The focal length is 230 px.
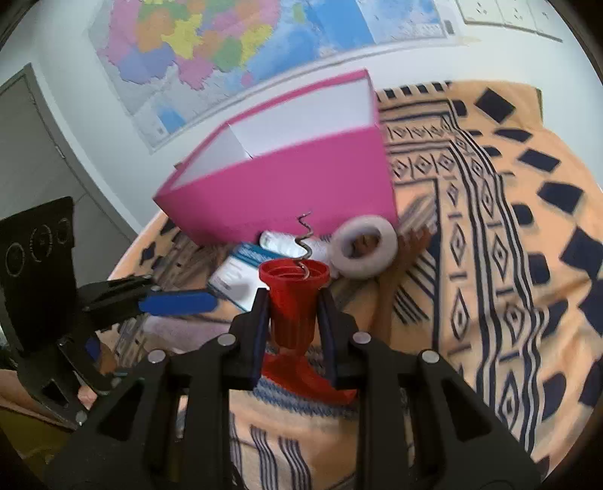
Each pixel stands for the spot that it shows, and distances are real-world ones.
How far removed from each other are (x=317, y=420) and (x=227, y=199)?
0.216 meters

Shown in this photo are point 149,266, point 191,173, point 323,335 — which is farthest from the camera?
point 149,266

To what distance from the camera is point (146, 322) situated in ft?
0.704

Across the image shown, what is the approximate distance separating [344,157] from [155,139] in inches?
29.92

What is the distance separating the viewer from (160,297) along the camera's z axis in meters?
0.139

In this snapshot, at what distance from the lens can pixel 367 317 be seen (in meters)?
0.160

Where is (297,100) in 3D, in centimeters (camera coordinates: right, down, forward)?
(1.0, -23.5, 35.3)

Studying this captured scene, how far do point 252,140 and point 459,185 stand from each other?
0.384 meters

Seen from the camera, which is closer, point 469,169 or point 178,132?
point 469,169

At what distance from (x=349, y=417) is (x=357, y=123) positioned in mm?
405

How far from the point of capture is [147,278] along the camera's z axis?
16.2 cm

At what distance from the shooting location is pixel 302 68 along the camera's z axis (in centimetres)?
36.1

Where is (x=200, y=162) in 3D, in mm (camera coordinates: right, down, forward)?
(-157, -127, 360)

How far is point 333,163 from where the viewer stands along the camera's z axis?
0.561ft

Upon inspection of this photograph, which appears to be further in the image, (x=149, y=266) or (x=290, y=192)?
(x=149, y=266)

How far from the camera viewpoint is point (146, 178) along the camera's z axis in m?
0.855

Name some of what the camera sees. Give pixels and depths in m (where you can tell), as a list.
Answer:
- metal spiral (308, 250)
- red corkscrew (293, 302): 0.107 m
- pink box (286, 181): 0.197 m

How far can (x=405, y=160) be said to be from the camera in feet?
0.892
